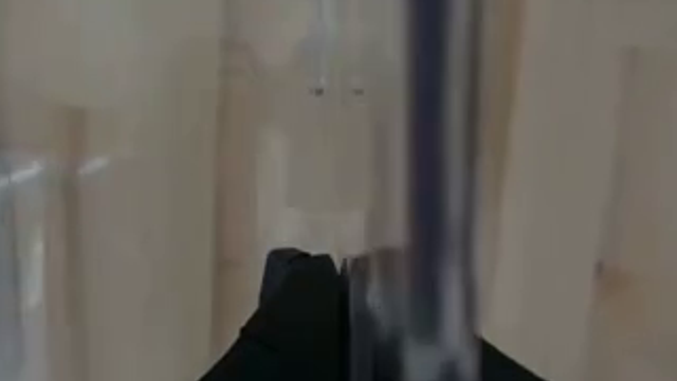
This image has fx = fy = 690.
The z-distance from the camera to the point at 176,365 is 0.358 meters.
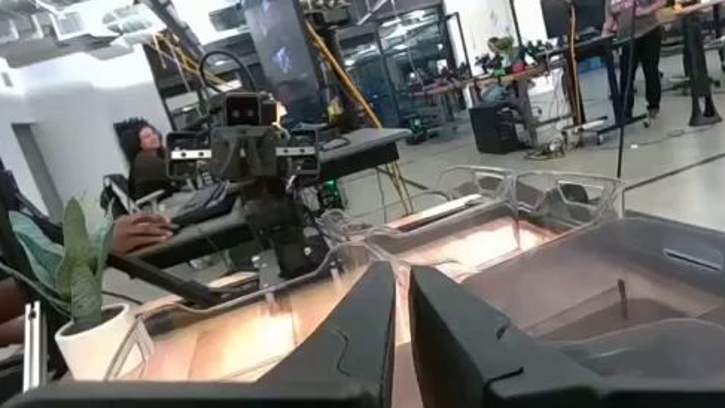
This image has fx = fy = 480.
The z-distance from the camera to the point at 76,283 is 0.620 meters.
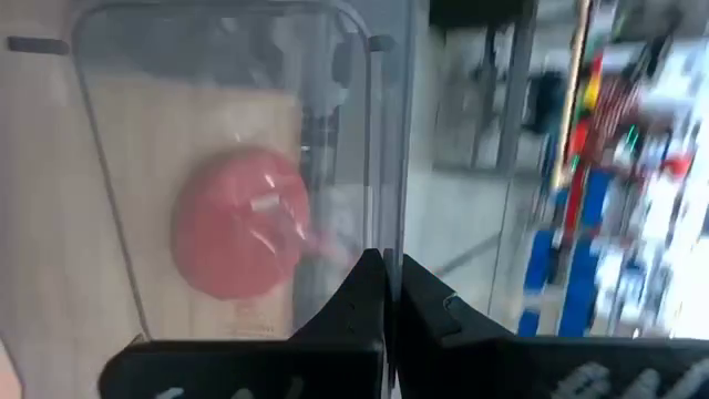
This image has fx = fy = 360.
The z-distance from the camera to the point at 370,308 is 0.069 meters.
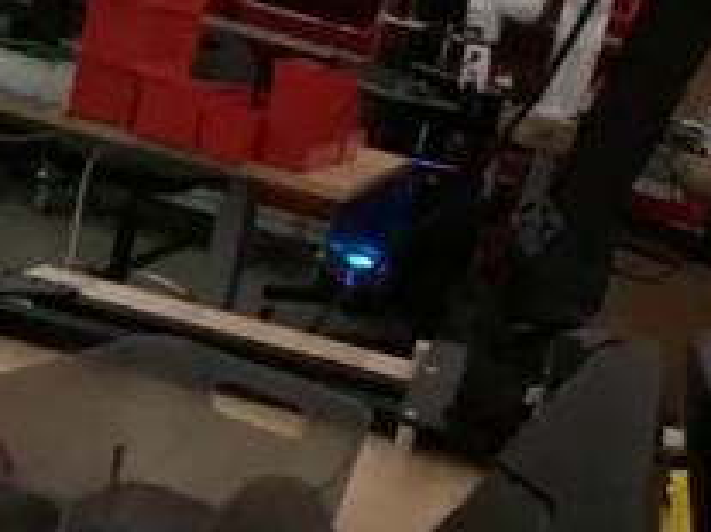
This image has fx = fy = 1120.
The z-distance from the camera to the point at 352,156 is 2.623 meters.
